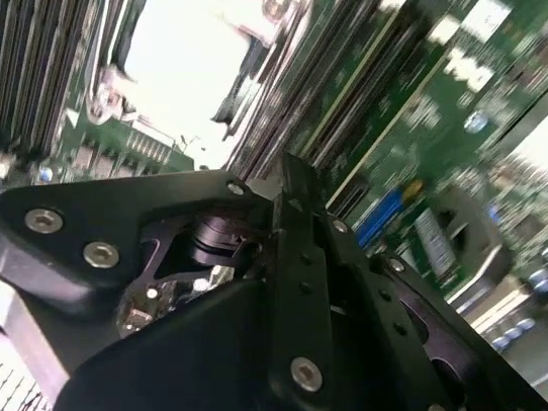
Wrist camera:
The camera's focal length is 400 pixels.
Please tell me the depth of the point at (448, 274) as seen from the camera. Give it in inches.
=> 5.5in
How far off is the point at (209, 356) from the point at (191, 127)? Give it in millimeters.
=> 130mm
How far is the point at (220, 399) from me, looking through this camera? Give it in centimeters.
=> 6.1cm
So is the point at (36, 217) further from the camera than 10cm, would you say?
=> no
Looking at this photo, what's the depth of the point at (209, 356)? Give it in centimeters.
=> 6.7cm
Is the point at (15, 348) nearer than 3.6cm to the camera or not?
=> no
